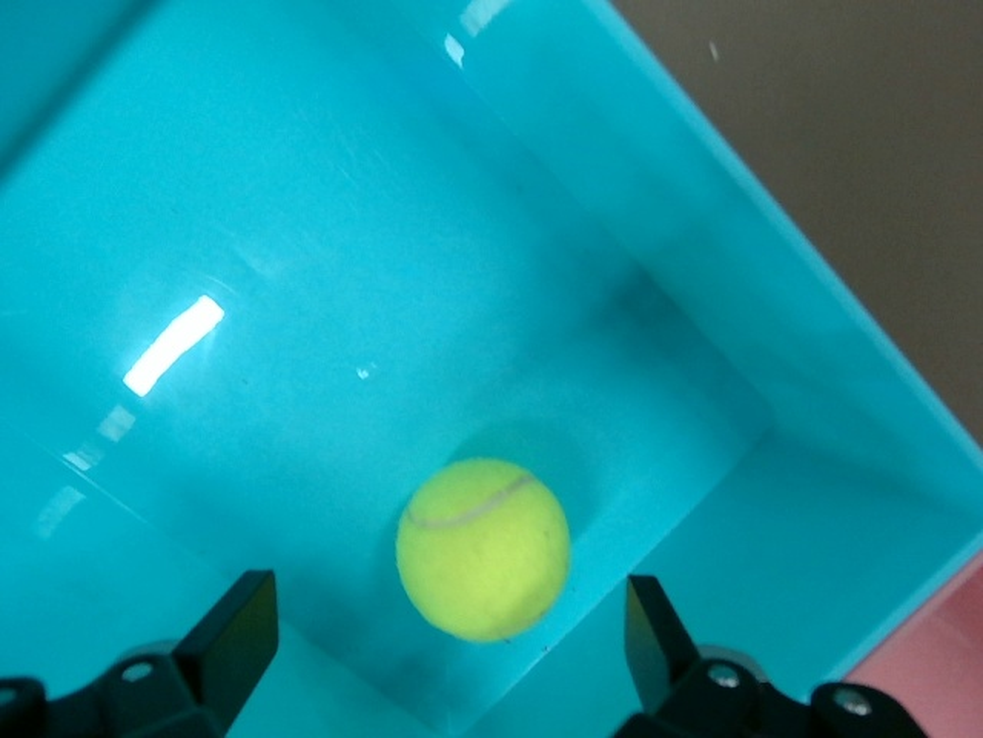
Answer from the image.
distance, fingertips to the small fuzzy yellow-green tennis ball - 6 centimeters.
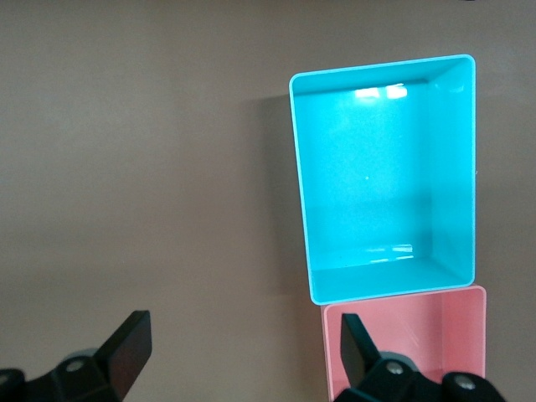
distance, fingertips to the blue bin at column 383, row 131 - 45 centimeters.
